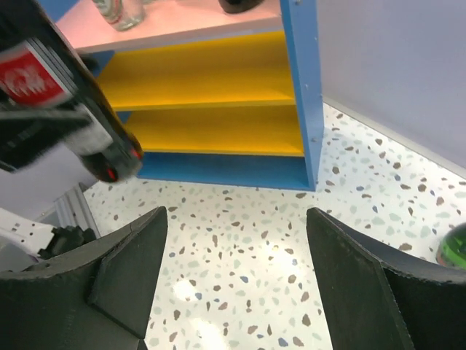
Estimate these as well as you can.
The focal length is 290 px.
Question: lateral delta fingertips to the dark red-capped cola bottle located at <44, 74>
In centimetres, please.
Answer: 14.1 centimetres left

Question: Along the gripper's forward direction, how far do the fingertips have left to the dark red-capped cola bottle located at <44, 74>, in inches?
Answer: roughly 4.3 inches

